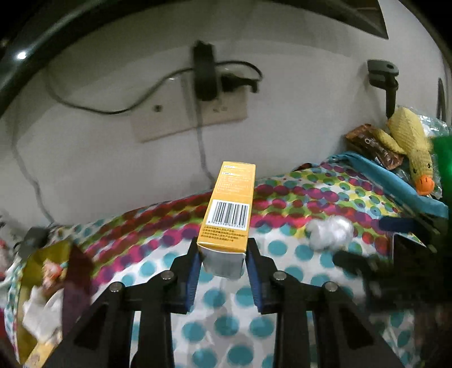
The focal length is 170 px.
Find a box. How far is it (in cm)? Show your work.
Pixel: (223, 233)
Edge pixels: (204, 215), (249, 222)
Apparent size = √((249 − 204)² + (222 − 215)²) = 46 px
Physical size ≈ 2.9 cm
Depth = focal length × physical size ÷ apparent size = 170 × 2.9 ÷ 46 = 10.7 cm
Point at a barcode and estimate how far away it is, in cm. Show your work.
Pixel: (231, 215)
Edge pixels: (209, 212), (247, 217)
Apparent size = √((247 − 209)² + (217 − 212)²) = 38 px
Physical size ≈ 2.6 cm
Depth = focal length × physical size ÷ apparent size = 170 × 2.6 ÷ 38 = 11.6 cm
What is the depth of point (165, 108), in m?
0.21
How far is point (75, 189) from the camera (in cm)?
24.4
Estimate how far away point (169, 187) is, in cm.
29.4
